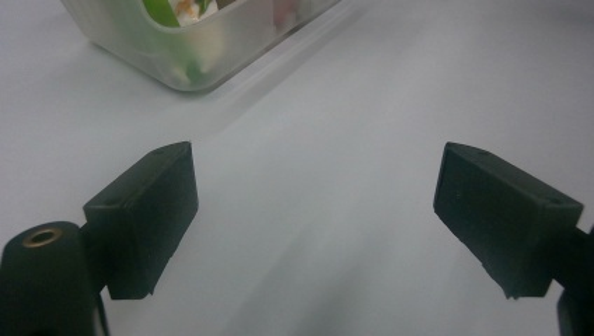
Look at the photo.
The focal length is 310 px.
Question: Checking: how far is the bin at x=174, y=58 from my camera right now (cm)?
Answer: The camera is separated from the bin at x=174, y=58 by 17.6 cm.

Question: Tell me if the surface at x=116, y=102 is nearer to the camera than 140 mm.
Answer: no

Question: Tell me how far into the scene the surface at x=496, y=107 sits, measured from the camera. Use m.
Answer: From the lens, the surface at x=496, y=107 is about 0.211 m away.

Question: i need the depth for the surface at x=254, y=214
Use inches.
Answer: The surface at x=254, y=214 is at a depth of 6.0 in.

